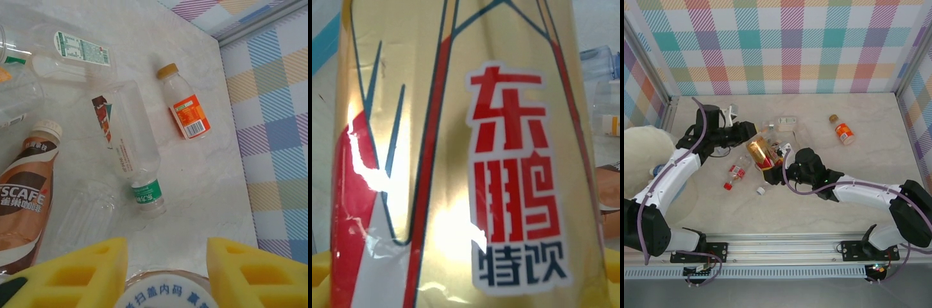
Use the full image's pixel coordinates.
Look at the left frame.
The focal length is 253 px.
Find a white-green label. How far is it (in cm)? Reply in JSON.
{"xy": [79, 48], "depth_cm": 30.2}
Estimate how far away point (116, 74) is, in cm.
42.5
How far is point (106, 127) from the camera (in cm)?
34.9
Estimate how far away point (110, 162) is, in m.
0.381
